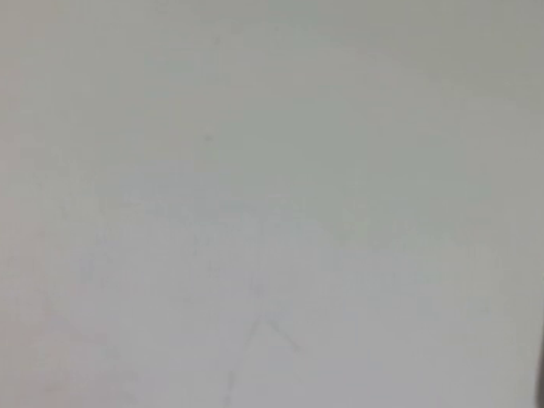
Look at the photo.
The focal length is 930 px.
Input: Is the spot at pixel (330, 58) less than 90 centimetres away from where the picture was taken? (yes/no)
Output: Yes
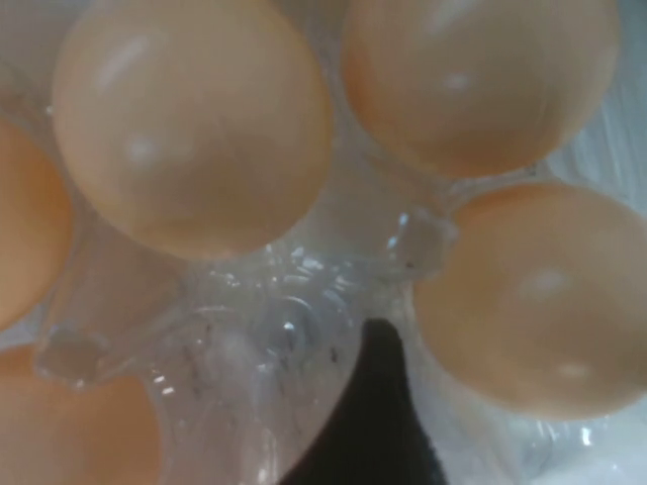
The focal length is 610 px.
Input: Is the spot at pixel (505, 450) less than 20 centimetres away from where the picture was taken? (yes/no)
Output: Yes
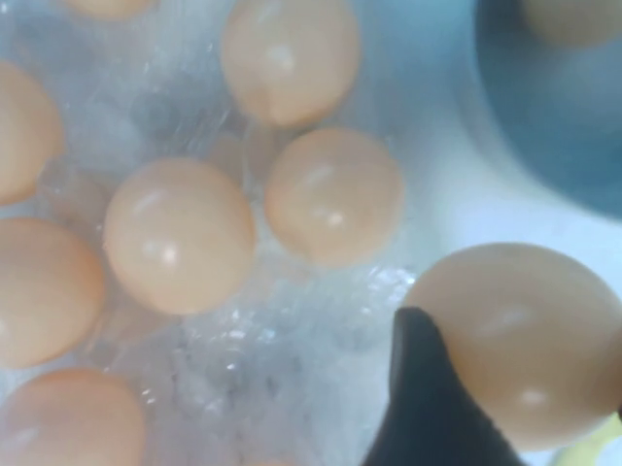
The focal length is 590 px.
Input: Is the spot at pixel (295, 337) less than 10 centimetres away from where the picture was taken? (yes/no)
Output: No
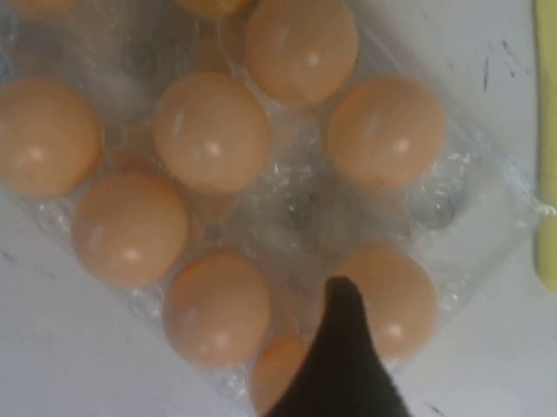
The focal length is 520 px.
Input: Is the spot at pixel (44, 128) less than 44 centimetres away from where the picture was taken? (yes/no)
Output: Yes
